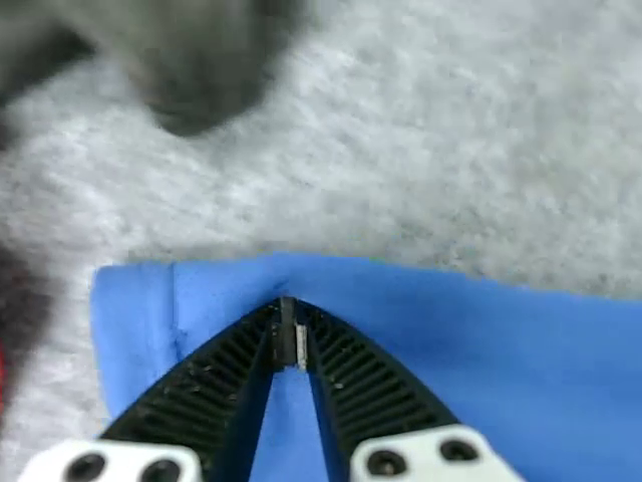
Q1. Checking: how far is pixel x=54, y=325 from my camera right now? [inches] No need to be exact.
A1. 5 in

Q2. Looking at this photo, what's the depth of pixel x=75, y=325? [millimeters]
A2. 137 mm

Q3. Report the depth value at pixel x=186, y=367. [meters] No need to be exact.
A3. 0.10 m

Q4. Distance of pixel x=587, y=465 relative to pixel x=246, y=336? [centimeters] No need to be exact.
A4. 12 cm

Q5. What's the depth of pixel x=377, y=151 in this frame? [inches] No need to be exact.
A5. 5 in

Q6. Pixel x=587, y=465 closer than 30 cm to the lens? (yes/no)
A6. yes

